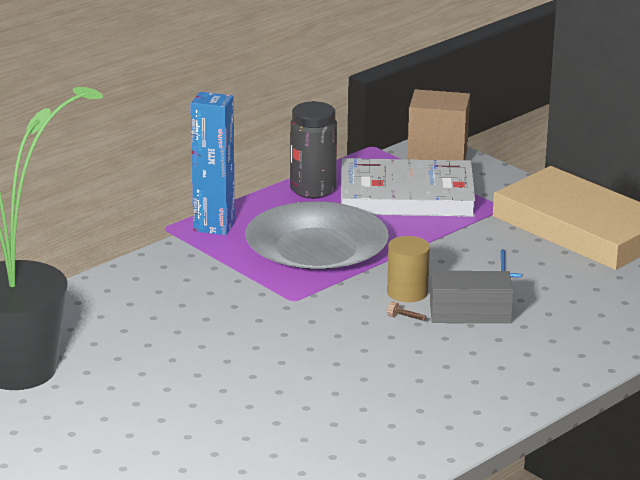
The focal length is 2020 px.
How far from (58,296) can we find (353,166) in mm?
633

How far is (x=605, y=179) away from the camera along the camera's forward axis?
3143 mm

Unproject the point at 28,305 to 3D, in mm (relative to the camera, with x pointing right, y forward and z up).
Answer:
(-329, 2284, -74)

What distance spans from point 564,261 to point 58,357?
0.676m

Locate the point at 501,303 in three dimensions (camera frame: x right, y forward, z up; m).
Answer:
(0.222, 2.469, -0.078)

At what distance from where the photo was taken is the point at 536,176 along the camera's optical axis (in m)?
2.761

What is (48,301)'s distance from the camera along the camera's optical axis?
2.292 m

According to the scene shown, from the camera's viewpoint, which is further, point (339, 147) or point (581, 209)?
point (339, 147)

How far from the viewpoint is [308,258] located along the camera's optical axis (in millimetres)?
2613

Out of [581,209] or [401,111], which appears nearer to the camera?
[581,209]

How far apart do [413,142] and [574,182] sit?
0.803 ft

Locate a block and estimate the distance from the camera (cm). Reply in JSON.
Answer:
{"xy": [471, 297], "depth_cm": 246.5}

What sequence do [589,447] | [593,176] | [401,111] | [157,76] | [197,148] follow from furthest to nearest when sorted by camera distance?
[157,76]
[401,111]
[589,447]
[593,176]
[197,148]

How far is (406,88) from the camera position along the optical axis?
4471 mm

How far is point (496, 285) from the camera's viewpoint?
97.22 inches

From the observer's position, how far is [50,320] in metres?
2.303

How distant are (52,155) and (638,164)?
6.112 ft

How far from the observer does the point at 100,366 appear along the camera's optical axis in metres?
2.386

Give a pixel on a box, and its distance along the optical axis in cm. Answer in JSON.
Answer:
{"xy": [573, 215], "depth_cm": 266.0}
